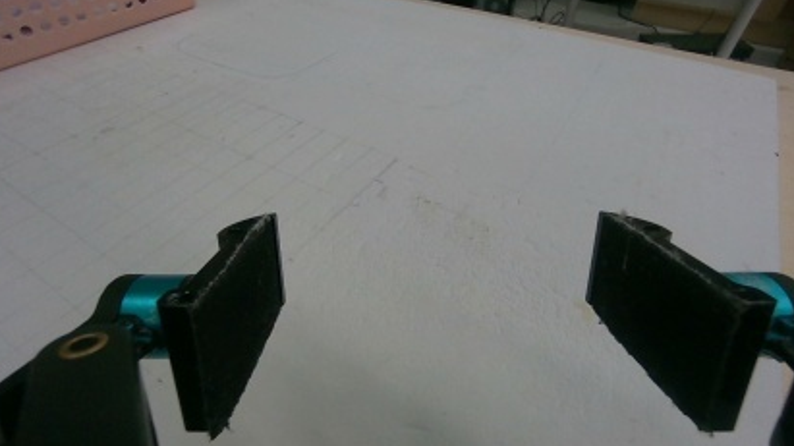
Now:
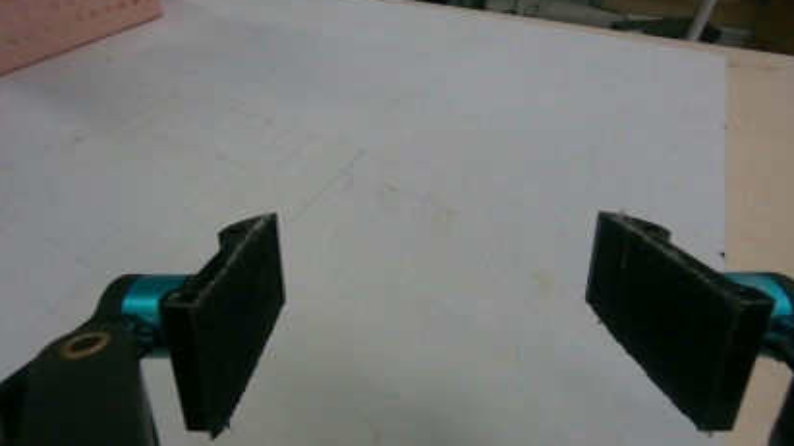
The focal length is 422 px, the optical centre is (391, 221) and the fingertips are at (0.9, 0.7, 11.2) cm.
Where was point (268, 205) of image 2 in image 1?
[298, 210]
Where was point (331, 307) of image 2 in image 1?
[361, 323]
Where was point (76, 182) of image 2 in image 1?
[104, 174]
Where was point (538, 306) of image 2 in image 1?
[579, 337]
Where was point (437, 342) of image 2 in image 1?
[472, 369]
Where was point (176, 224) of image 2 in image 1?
[204, 224]
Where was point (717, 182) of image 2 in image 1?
[771, 214]
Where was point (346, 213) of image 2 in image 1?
[378, 223]
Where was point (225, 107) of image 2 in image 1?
[255, 104]
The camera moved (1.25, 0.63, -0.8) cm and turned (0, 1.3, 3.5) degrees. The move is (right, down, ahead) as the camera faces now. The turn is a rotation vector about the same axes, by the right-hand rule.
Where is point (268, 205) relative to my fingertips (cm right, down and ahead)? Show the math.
Same point in image 1: (298, 210)
Lens distortion: small
Corrected for the turn = (298, 210) rotated by (0, -1.3, -3.5) degrees = (287, 216)
Parallax in x = 287 - 268 = 19 px
Pixels from centre = 287 - 391 = -104 px
Depth = (focal length × move right - pixels from centre × move ahead) / parallax = (422 × 1.25 - (-104) × (-0.8)) / 19 = (527.5 - 83.2) / 19 = 444.3 / 19 = 23.4 cm
Right of the camera = (x - centre x) × depth / focal length = (268 - 391) × 23.4 / 422 = -6.8 cm
Down from the camera = (y - centre y) × depth / focal length = (205 - 221) × 23.4 / 422 = -0.9 cm
Offset = (right, down, depth) - fingertips = (-6.8, -0.9, 23.4) - (0.9, 0.7, 11.2) = (-7.7, -1.6, 12.2) cm
Would the fingertips close on that exact spot? no
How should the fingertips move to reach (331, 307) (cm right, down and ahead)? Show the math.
Same point in image 1: (361, 323)
Lens distortion: small
Corrected for the turn = (361, 323) rotated by (0, -1.3, -3.5) degrees = (358, 325)
Parallax in x = 358 - 331 = 27 px
Pixels from centre = 358 - 391 = -33 px
Depth = (focal length × move right - pixels from centre × move ahead) / parallax = (422 × 1.25 - (-33) × (-0.8)) / 27 = (527.5 - 26.4) / 27 = 501.1 / 27 = 18.6 cm
Right of the camera = (x - centre x) × depth / focal length = (331 - 391) × 18.6 / 422 = -2.6 cm
Down from the camera = (y - centre y) × depth / focal length = (307 - 221) × 18.6 / 422 = 3.8 cm
Offset = (right, down, depth) - fingertips = (-2.6, 3.8, 18.6) - (0.9, 0.7, 11.2) = (-3.5, 3.1, 7.4) cm
Would the fingertips close on that exact spot? no
